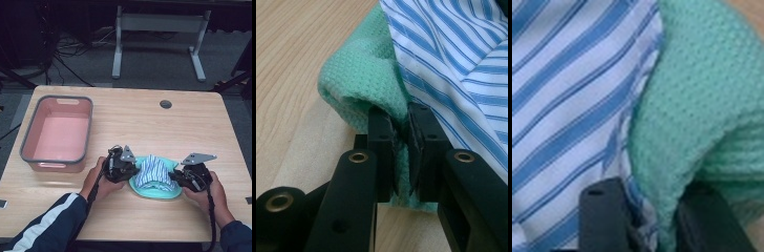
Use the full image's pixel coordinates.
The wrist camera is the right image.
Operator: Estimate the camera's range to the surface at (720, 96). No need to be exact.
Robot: Its depth is about 0.09 m.
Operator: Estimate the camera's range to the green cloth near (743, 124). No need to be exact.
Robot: Its depth is about 0.09 m.
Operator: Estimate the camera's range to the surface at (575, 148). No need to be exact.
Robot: Its depth is about 0.11 m.
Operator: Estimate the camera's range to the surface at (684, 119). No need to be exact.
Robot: Its depth is about 0.09 m.
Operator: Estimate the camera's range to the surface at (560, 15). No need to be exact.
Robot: Its depth is about 0.12 m.
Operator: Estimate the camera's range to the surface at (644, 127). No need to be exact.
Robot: Its depth is about 0.10 m.
